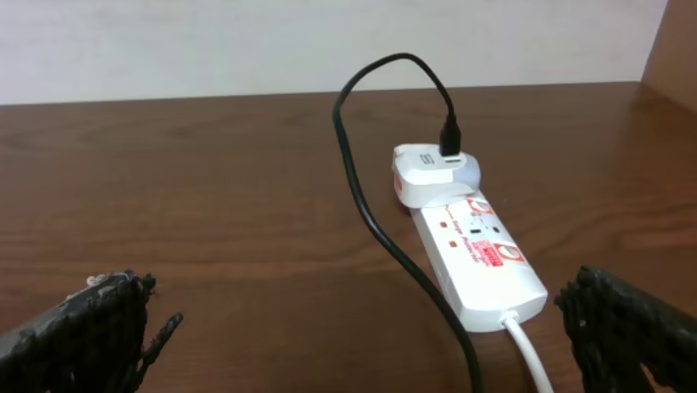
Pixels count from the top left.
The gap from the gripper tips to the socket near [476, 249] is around 9.4 in.
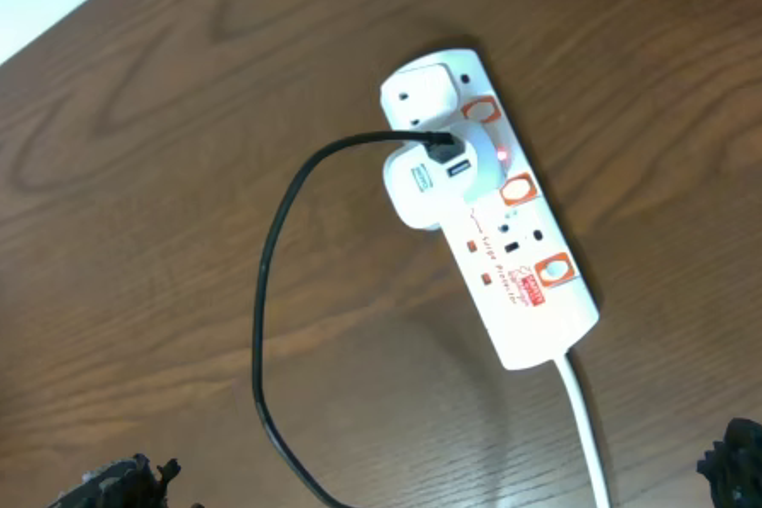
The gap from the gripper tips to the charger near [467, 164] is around 9.6 in.
